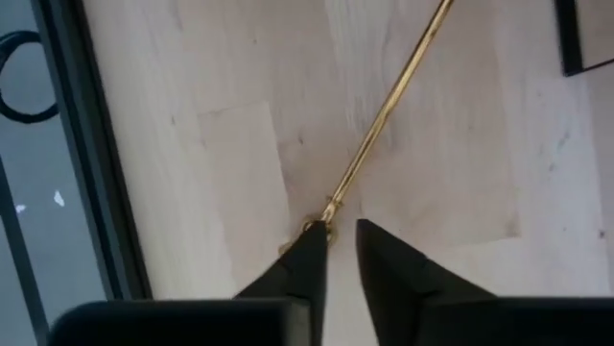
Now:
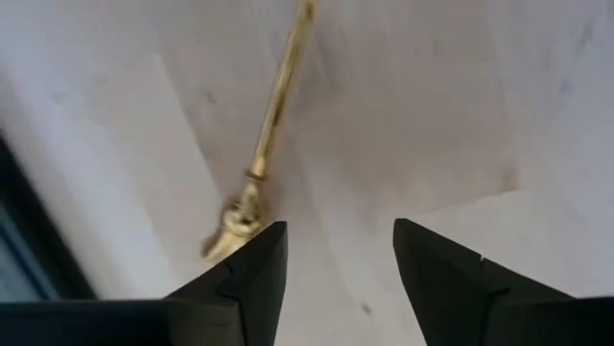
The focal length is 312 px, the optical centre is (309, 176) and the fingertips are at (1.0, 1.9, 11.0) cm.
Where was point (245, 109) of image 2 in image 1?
[329, 151]
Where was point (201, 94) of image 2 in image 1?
[294, 135]
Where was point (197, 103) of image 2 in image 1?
[288, 141]
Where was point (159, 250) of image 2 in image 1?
[226, 257]
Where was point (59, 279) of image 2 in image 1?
[133, 276]
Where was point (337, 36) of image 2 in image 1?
[404, 111]
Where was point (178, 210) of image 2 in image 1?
[254, 224]
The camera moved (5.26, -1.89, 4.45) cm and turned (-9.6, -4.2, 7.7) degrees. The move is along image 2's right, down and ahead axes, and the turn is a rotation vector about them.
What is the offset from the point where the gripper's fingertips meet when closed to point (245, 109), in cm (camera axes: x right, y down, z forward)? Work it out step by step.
In image 1: (329, 151)
Lens distortion: small
With the camera's turn undone = (329, 151) rotated by (9.6, 4.2, -7.7) degrees = (346, 93)
Disparity in x = 346 - 245 = 101 px
Pixels from centre = 346 - 309 = 37 px
Depth = (focal length * move right - pixels from centre * move ahead) / disparity = (312 * 5.26 - 37 * 4.45) / 101 = (1641.12 - 164.65) / 101 = 1476.47 / 101 = 14.6 cm
Right of the camera = (x - centre x) * depth / focal length = (245 - 309) * 14.6 / 312 = -3.0 cm
Down from the camera = (y - centre y) * depth / focal length = (109 - 176) * 14.6 / 312 = -3.1 cm
Offset = (right, down, depth) - fingertips = (-3.0, -3.1, 14.6) - (1.0, 1.9, 11.0) = (-4.0, -5.0, 3.6) cm
Between the fingers? no
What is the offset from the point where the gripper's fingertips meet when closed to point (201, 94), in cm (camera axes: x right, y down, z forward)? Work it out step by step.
In image 1: (294, 135)
Lens distortion: small
With the camera's turn undone = (294, 135) rotated by (9.6, 4.2, -7.7) degrees = (308, 81)
Disparity in x = 308 - 201 = 107 px
Pixels from centre = 308 - 309 = -1 px
Depth = (focal length * move right - pixels from centre * move ahead) / disparity = (312 * 5.26 - (-1) * 4.45) / 107 = (1641.12 - (-4.45)) / 107 = 1645.57 / 107 = 15.4 cm
Right of the camera = (x - centre x) * depth / focal length = (201 - 309) * 15.4 / 312 = -5.3 cm
Down from the camera = (y - centre y) * depth / focal length = (94 - 176) * 15.4 / 312 = -4.0 cm
Offset = (right, down, depth) - fingertips = (-5.3, -4.0, 15.4) - (1.0, 1.9, 11.0) = (-6.3, -5.9, 4.4) cm
Between the fingers? no
